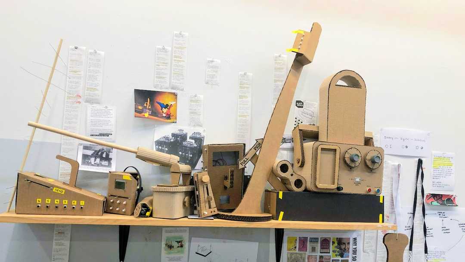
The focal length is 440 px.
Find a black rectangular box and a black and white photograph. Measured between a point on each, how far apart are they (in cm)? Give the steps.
Black rectangular box: at (324, 206), depth ≈ 189.6 cm
Black and white photograph: at (181, 143), depth ≈ 202.9 cm
Difference across the image ≈ 69.5 cm
Depth difference = 202.9 − 189.6 = 13.3 cm
Total distance = √(difference across the image² + depth difference²) = √(69.5² + 13.3²) = 70.8 cm
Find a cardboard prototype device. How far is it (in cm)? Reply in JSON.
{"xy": [275, 130], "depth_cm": 193.4}
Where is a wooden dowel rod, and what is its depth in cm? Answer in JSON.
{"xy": [37, 118], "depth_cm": 185.7}
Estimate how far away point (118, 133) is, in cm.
199.6
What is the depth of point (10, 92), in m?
1.940
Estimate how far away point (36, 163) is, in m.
1.937
